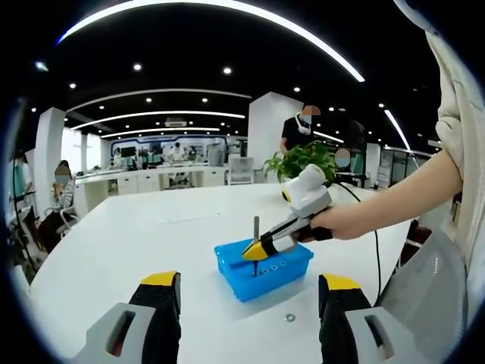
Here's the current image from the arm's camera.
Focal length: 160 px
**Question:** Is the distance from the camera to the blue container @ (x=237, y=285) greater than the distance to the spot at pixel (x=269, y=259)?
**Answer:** No

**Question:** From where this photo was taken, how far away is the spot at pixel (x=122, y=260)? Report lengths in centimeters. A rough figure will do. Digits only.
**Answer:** 27

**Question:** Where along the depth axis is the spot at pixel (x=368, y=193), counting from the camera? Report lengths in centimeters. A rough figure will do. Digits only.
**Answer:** 127

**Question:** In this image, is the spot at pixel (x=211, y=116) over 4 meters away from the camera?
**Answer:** Yes

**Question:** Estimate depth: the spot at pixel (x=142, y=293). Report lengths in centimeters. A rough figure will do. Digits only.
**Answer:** 6

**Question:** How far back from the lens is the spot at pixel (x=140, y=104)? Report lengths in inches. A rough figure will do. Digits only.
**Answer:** 128

